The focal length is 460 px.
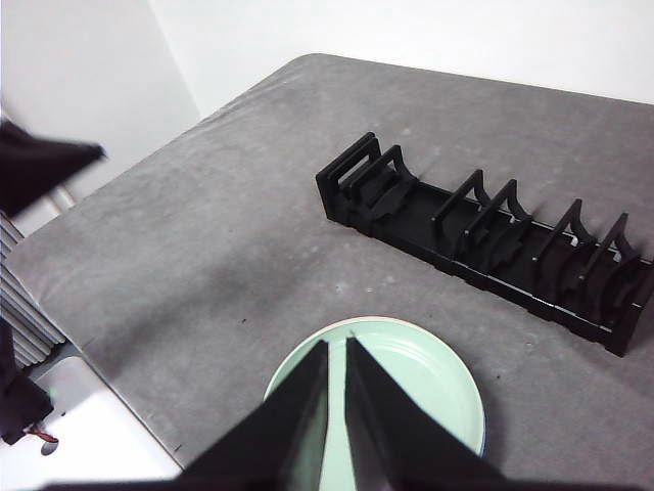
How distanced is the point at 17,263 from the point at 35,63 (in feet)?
2.720

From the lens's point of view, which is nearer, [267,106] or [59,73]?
[267,106]

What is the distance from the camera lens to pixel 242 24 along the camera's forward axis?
123.7 centimetres

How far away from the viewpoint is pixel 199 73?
155.0cm

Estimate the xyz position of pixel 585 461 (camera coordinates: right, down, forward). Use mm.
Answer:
(210, 183, 388)

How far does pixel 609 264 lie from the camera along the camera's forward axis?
487 millimetres

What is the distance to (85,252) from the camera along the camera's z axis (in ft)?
2.434

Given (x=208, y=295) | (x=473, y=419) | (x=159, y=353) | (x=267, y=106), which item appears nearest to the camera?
(x=473, y=419)

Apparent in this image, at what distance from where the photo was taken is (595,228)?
0.557 meters

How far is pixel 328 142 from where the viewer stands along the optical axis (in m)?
0.819

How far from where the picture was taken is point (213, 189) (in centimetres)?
79.1

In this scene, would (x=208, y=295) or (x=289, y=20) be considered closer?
(x=208, y=295)

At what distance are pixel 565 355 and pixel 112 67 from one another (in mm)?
1520

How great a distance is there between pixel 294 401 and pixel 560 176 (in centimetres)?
64.1

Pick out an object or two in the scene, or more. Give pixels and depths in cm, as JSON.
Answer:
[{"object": "worktop", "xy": [204, 234], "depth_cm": 71.0}, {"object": "green plate", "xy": [429, 390], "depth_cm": 45.3}, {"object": "rack", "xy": [492, 240], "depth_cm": 54.9}]

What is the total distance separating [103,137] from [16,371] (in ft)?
3.931

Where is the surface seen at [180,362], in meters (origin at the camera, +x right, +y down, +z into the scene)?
(-0.184, 0.141, 0.549)

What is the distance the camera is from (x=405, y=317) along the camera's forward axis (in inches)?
20.76
